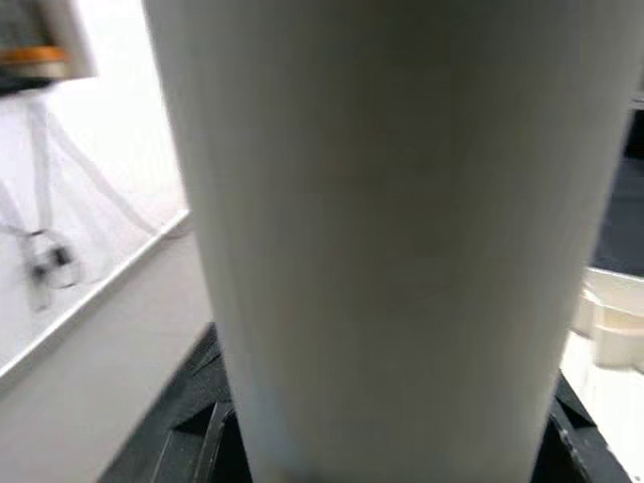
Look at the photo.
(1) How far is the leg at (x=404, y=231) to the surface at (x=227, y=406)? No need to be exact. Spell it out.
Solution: four centimetres
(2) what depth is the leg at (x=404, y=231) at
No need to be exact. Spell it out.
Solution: five centimetres
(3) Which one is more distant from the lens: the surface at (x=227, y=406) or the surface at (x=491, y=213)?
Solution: the surface at (x=227, y=406)
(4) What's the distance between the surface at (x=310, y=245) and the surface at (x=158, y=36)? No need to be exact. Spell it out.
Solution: three centimetres
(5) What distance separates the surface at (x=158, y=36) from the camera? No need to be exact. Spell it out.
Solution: five centimetres
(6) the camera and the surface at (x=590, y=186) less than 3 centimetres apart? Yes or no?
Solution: no
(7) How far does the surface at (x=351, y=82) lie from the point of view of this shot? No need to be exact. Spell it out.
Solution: four centimetres
